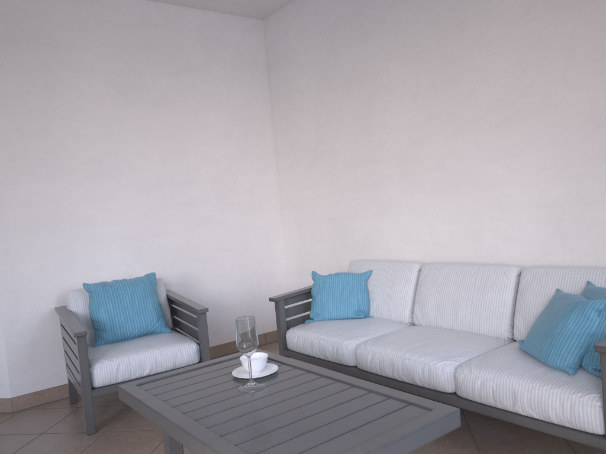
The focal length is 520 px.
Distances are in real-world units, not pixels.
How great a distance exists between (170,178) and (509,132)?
2.53 m

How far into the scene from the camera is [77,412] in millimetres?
3354

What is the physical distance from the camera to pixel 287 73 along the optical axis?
453 cm

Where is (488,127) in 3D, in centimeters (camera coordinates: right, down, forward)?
(108, -58, 304)

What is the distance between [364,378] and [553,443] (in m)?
0.95

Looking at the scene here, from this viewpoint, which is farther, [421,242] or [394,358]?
[421,242]

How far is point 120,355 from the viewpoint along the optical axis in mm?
3122

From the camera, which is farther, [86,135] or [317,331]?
[86,135]

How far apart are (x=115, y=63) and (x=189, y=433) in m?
3.11

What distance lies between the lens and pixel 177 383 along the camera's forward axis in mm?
2264

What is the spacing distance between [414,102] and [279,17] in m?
1.74

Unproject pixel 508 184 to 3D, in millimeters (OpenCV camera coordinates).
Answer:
(1163, -243, 2977)

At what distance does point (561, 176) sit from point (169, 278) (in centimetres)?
286

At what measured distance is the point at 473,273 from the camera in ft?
9.73

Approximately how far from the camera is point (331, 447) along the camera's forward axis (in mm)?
1528

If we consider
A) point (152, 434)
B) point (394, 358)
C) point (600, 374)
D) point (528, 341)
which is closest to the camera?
point (600, 374)

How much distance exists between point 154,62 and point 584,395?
12.0 feet

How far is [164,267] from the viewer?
162 inches

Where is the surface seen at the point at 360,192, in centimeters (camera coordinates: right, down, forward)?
(43, -26, 394)

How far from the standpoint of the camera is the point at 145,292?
356 cm

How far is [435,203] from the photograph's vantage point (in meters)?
3.39

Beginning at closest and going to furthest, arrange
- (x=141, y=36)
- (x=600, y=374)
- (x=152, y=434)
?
(x=600, y=374) < (x=152, y=434) < (x=141, y=36)

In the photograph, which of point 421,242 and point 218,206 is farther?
point 218,206
